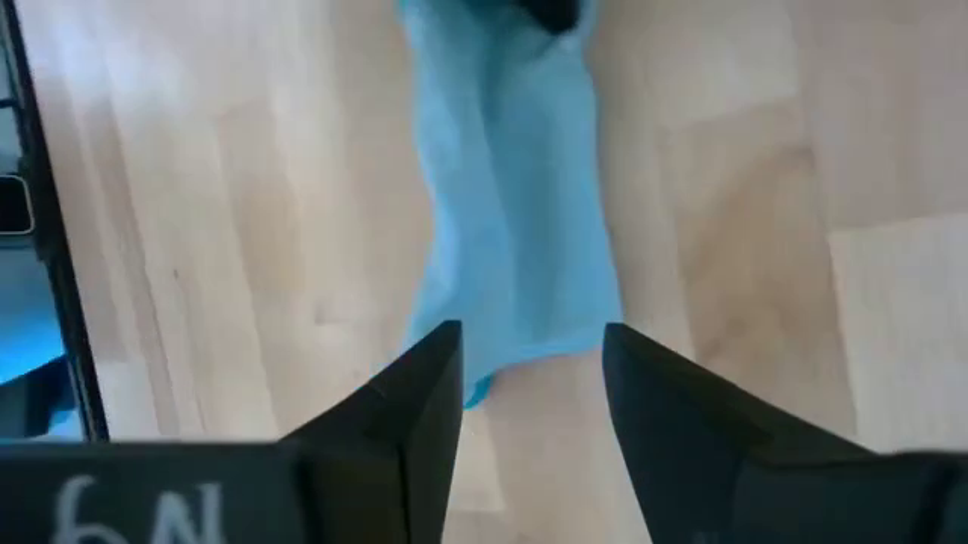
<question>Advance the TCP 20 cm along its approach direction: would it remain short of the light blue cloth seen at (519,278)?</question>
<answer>no</answer>
